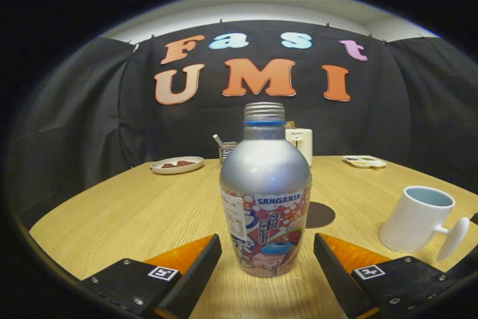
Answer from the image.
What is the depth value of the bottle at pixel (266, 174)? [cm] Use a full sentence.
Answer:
The camera is separated from the bottle at pixel (266, 174) by 10.3 cm.
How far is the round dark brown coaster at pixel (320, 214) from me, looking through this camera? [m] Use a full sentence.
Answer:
From the lens, the round dark brown coaster at pixel (320, 214) is about 0.243 m away.
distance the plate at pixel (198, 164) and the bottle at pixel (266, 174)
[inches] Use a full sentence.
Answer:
The segment joining the plate at pixel (198, 164) and the bottle at pixel (266, 174) has a length of 19.9 in.
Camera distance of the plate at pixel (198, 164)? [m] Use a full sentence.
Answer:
The distance from the camera to the plate at pixel (198, 164) is 0.561 m.
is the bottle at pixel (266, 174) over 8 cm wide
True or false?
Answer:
False
